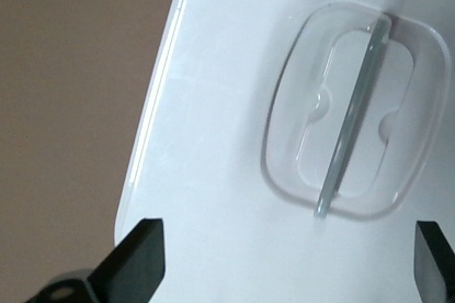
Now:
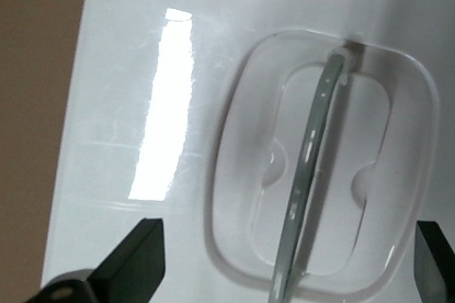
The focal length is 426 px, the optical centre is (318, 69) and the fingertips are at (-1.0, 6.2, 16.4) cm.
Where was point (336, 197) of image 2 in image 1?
[366, 134]
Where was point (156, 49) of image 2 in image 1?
[238, 8]
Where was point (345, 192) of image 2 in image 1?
[374, 131]
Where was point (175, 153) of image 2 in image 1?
[244, 91]
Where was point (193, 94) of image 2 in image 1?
[262, 46]
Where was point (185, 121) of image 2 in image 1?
[254, 67]
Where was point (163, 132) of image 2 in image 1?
[236, 74]
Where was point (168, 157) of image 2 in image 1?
[237, 94]
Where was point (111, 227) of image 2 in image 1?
[187, 148]
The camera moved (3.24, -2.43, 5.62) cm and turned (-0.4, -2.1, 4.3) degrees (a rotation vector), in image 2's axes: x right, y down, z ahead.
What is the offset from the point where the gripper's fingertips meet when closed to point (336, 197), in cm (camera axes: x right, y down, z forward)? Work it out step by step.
Match in image 1: (366, 134)
Lens distortion: small
Without the rotation = (366, 134) rotated by (0.4, 2.1, -4.3) degrees = (386, 127)
Disparity in y = 127 - 197 = -70 px
Pixels from centre = 127 - 69 = 58 px
Depth = (focal length · move down - pixels from centre · move ahead) / disparity = (426 · (-2.43) - 58 · 5.62) / (-70) = (-1035.18 - 325.96) / (-70) = -1361.14 / (-70) = 19.4 cm
Right of the camera = (x - centre x) · depth / focal length = (336 - 318) · 19.4 / 426 = 0.8 cm
Down from the camera = (y - centre y) · depth / focal length = (197 - 69) · 19.4 / 426 = 5.8 cm
Offset = (right, down, depth) - fingertips = (0.8, 5.8, 19.4) - (-1.0, 6.2, 16.4) = (1.8, -0.4, 3.0) cm
Would closing now pinch that exact spot? no
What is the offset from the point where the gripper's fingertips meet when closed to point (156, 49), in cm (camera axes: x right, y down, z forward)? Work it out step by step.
Match in image 1: (238, 8)
Lens distortion: small
Without the rotation = (238, 8) rotated by (0.4, 2.1, -4.3) degrees = (250, 11)
Disparity in x = 250 - 156 = 94 px
Pixels from centre = 250 - 318 = -68 px
Depth = (focal length · move right - pixels from centre · move ahead) / disparity = (426 · 3.24 - (-68) · 5.62) / 94 = (1380.24 - (-382.16)) / 94 = 1762.4 / 94 = 18.7 cm
Right of the camera = (x - centre x) · depth / focal length = (156 - 318) · 18.7 / 426 = -7.1 cm
Down from the camera = (y - centre y) · depth / focal length = (49 - 69) · 18.7 / 426 = -0.9 cm
Offset = (right, down, depth) - fingertips = (-7.1, -0.9, 18.7) - (-1.0, 6.2, 16.4) = (-6.1, -7.1, 2.3) cm
Would closing now pinch that exact spot? no
